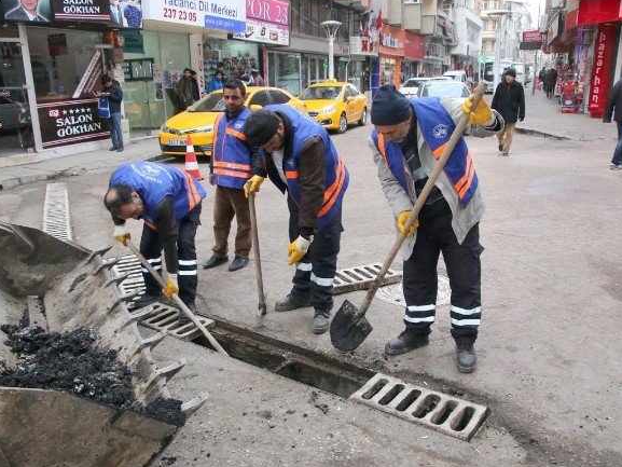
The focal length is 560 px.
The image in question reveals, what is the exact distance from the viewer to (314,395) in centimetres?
317

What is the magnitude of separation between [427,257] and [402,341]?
588 millimetres

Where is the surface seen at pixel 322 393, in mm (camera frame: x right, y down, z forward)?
(68, 914, 3196)

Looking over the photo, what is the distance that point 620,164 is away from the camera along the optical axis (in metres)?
9.68

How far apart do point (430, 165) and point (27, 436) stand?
2376 millimetres

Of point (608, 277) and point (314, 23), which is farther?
point (314, 23)

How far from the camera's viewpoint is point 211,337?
3.78 metres

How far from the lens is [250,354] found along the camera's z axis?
3.89m

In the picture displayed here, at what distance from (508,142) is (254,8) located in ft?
36.3

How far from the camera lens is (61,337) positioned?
10.2ft

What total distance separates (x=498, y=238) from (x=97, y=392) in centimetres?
460

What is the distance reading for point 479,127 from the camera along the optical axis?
3.18 metres

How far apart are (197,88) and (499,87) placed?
8.40 meters

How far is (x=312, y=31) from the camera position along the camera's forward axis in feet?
87.2

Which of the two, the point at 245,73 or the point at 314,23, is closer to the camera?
the point at 245,73

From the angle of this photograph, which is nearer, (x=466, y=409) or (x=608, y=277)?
(x=466, y=409)

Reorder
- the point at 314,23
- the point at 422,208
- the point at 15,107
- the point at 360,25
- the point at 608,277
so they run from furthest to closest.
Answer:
the point at 360,25 → the point at 314,23 → the point at 15,107 → the point at 608,277 → the point at 422,208

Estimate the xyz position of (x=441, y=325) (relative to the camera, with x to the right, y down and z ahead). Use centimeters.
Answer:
(93, 66, 401)

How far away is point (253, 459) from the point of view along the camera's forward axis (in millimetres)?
2650

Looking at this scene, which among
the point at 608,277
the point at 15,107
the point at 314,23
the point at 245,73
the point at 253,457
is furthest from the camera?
the point at 314,23

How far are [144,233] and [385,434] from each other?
243cm

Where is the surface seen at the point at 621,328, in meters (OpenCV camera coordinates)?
(2.13, 0.65, 3.87)

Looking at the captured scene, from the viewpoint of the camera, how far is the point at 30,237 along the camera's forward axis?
3748 mm
